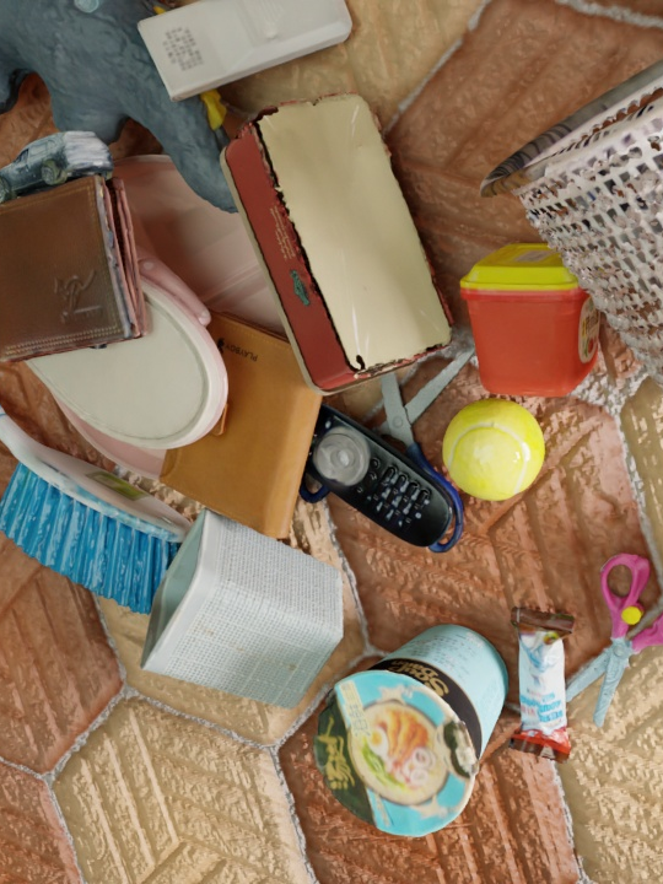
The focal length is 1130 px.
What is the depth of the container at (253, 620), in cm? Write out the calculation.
Edge pixels: (163, 574), (335, 649)
Real size: about 12.9 cm
Size in pixels = sqrt((335 - 163)^2 + (649 - 574)^2) = 188 px
Depth = focal length * real size / size in pixels = 1130 * 12.9 / 188 = 77.5 cm
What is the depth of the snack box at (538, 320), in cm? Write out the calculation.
Edge pixels: (529, 242), (529, 396)
Real size: about 9.2 cm
Size in pixels = 396 - 242 = 154 px
Depth = focal length * real size / size in pixels = 1130 * 9.2 / 154 = 67.5 cm
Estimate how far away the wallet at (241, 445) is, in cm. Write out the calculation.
Edge pixels: (280, 337), (219, 514)
Real size: about 12.5 cm
Size in pixels = sqrt((280 - 219)^2 + (514 - 337)^2) = 187 px
Depth = focal length * real size / size in pixels = 1130 * 12.5 / 187 = 75.5 cm
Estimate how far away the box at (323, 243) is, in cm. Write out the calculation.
Edge pixels: (286, 103), (390, 372)
Real size: about 17.6 cm
Size in pixels = sqrt((390 - 286)^2 + (372 - 103)^2) = 288 px
Depth = focal length * real size / size in pixels = 1130 * 17.6 / 288 = 69.1 cm
